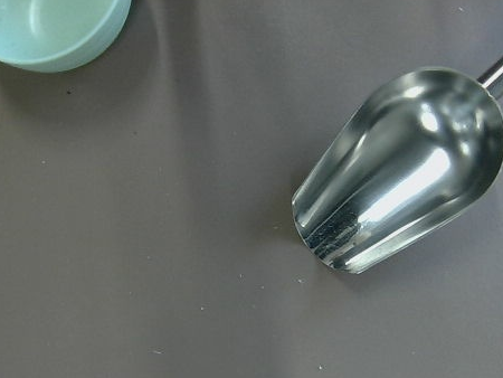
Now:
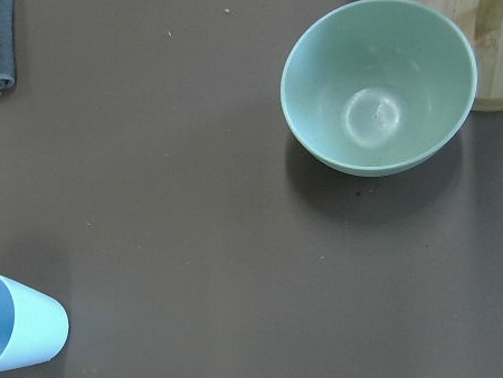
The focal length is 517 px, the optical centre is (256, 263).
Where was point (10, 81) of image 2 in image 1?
out of view
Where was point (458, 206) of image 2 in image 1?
[160, 88]
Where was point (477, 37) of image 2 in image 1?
out of view
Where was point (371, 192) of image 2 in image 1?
[81, 89]
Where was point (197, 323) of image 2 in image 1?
out of view
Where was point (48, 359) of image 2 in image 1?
out of view
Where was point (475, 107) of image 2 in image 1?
out of view
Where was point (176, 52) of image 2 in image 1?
out of view
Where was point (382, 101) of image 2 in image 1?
out of view
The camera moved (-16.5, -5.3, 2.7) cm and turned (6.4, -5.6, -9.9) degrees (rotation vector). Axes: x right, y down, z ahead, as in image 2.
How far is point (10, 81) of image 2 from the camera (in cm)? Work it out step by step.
Same point in image 1: out of view, so can't triangulate
Estimated depth ≈ 49.7 cm
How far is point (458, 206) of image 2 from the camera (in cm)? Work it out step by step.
Same point in image 1: (160, 88)
Lens distortion: small
Corrected for the turn = (160, 88) rotated by (-6.4, 5.6, 9.9) degrees = (239, 143)
Parallax in x = 239 - 458 = -219 px
Pixels from centre = 239 - 256 = -17 px
Depth = (focal length * move right - pixels from centre * move ahead) / parallax = (517 * (-16.5) - (-17) * 2.7) / (-219) = (-8530.5 - (-45.9)) / (-219) = -8484.6 / (-219) = 38.7 cm
